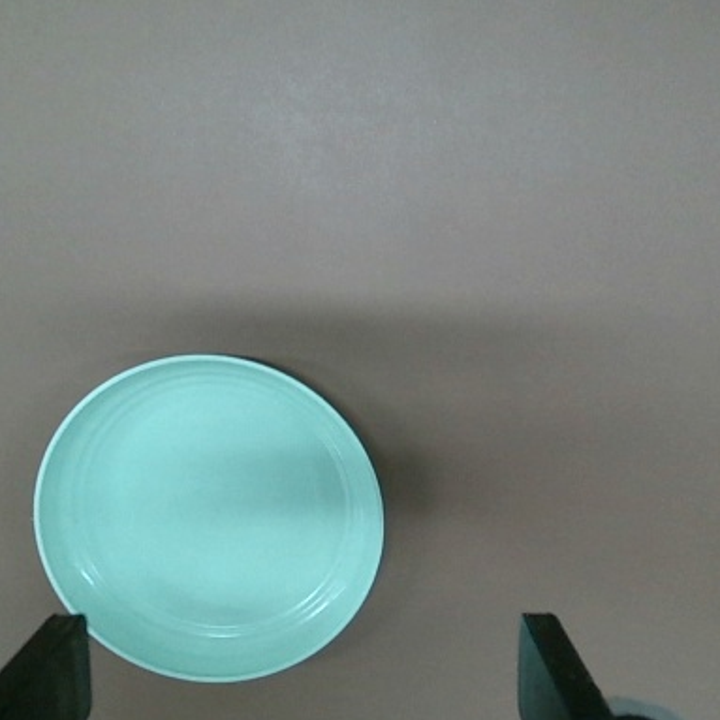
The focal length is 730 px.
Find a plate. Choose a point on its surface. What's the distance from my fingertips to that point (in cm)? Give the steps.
Where the fingertips would meet: at (305, 629), depth ~ 16.4 cm
Plate: at (209, 506), depth ~ 43.2 cm
Ahead = object depth - fingertip depth = 43.2 - 16.4 = 26.8 cm
Right of the fingertips ~ -7.4 cm
Down from the fingertips ~ 2.8 cm
Total distance = sqrt(ahead**2 + right**2 + down**2) = sqrt(26.8**2 + (-7.4)**2 + 2.8**2) = 27.9 cm
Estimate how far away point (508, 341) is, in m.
0.416
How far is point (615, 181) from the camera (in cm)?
39.9
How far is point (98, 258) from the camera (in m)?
0.409
